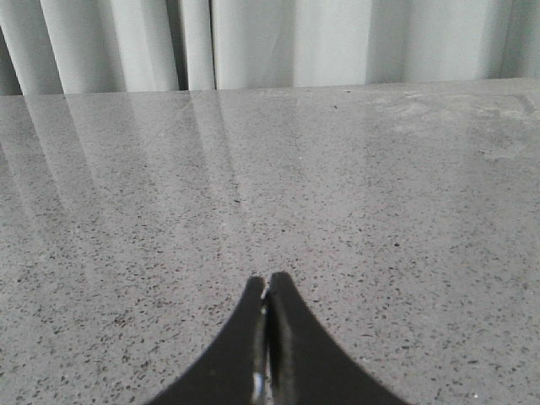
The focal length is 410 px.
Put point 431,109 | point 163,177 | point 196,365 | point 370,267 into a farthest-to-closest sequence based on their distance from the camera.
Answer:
point 431,109
point 163,177
point 370,267
point 196,365

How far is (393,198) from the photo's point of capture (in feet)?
1.040

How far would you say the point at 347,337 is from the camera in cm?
20.2

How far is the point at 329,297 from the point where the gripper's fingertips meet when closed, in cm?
11.7

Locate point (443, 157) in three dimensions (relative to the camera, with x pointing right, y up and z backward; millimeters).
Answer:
(160, 32, -379)

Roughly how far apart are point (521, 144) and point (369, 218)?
0.204 meters

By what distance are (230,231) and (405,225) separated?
0.393 feet

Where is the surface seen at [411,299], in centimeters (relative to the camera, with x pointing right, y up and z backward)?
(7.7, -5.6, -22.2)

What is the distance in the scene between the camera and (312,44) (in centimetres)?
62.2

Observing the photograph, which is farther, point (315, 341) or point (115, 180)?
point (115, 180)

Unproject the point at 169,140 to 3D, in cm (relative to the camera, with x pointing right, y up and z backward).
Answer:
(-11.0, 5.9, -46.7)

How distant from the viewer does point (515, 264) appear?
0.793 ft

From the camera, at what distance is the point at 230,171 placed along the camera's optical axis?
380 millimetres

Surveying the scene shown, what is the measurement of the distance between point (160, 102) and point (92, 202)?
0.978 feet

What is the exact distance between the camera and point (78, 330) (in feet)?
0.712

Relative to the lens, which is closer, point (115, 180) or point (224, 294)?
point (224, 294)

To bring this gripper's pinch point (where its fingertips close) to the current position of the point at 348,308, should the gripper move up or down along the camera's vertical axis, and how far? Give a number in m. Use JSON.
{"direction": "down", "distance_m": 0.029}

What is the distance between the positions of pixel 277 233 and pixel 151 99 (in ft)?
1.360

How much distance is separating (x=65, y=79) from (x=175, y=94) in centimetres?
18.6

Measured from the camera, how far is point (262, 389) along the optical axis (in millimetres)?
64

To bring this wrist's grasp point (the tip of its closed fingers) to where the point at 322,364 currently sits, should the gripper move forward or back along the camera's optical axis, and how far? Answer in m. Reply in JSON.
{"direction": "back", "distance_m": 0.045}

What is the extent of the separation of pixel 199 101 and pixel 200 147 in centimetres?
18.0

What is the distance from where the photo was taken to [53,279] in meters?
0.256

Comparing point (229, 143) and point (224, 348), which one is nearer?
point (224, 348)

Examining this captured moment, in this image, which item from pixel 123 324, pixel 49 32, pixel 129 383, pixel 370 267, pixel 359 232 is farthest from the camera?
pixel 49 32

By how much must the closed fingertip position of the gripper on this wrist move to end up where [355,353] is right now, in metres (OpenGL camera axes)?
(0.038, -0.042, -0.076)

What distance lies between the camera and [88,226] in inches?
12.19
